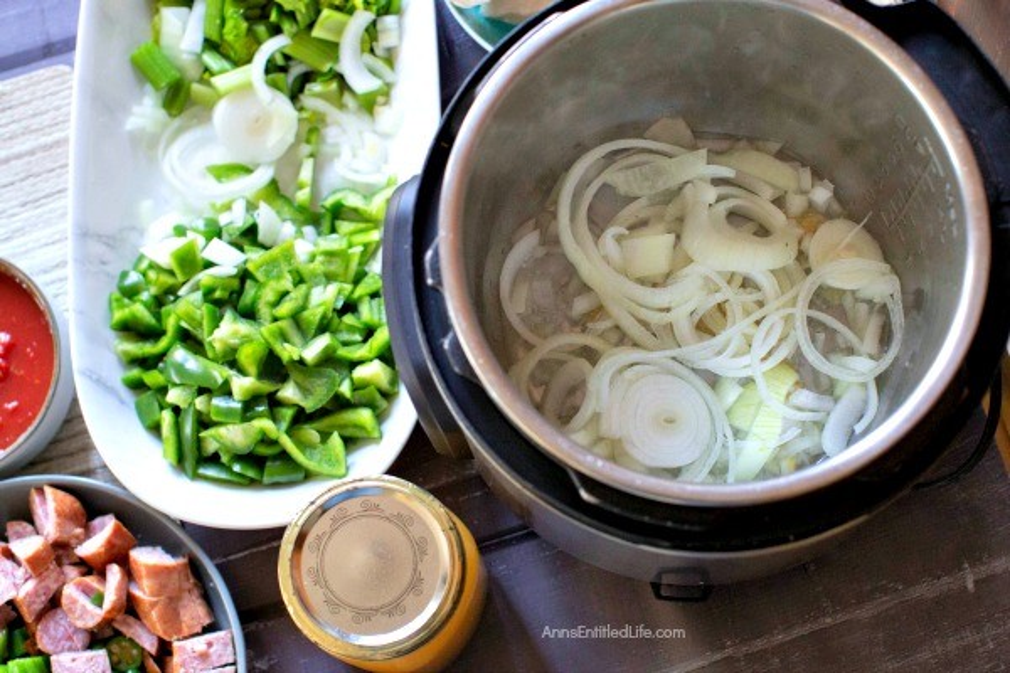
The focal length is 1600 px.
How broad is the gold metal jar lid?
about 3.3 inches
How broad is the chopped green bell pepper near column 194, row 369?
about 0.6 inches
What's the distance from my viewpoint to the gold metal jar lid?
about 28.1 inches
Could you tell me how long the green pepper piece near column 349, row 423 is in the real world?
about 1.3 inches
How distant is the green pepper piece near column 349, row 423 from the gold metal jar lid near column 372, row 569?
about 3.6 inches
